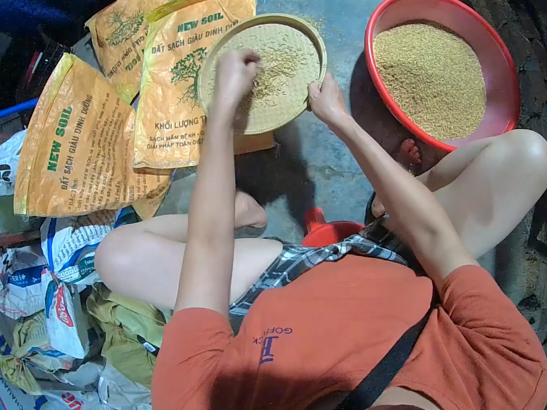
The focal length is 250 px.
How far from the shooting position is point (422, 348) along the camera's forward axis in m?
0.162

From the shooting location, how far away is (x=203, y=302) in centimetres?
25.5

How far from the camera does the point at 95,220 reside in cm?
60.4

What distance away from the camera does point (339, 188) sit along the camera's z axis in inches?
25.06

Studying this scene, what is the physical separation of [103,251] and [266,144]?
47.2 centimetres

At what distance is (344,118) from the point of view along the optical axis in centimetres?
34.2

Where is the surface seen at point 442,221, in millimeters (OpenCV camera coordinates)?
(214, 23, 265)

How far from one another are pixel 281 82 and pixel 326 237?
323 millimetres

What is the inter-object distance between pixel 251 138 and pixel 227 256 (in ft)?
1.282

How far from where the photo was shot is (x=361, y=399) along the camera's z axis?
5.46 inches

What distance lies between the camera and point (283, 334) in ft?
0.742

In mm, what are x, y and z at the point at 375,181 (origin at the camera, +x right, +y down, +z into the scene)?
(146, -34, 337)

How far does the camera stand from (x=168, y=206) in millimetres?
745

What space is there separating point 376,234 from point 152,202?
2.069 ft

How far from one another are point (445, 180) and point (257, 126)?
1.129ft

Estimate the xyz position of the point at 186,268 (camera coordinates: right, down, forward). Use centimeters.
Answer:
(-11.5, 8.3, 30.7)

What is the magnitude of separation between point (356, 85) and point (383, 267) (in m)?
0.510

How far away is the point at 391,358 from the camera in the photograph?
6.76 inches
